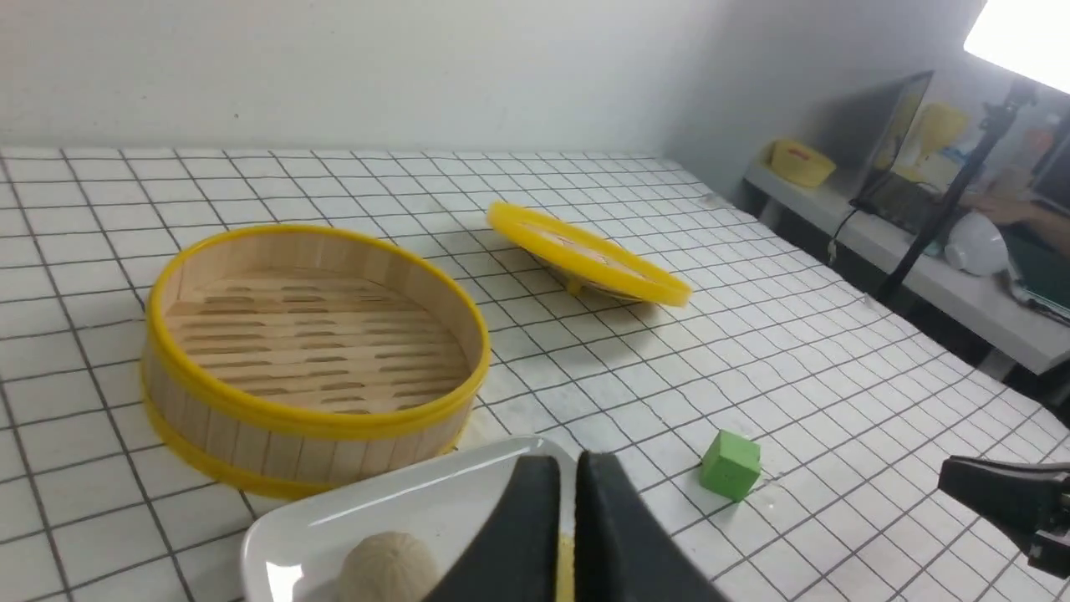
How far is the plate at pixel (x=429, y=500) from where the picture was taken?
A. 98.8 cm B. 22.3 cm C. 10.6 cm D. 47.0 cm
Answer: D.
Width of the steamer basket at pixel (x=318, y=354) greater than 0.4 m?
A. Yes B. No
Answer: B.
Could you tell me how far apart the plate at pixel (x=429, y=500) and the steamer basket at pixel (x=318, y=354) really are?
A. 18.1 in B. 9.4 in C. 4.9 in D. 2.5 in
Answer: C.
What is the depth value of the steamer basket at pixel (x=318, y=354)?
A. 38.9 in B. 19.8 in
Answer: B.
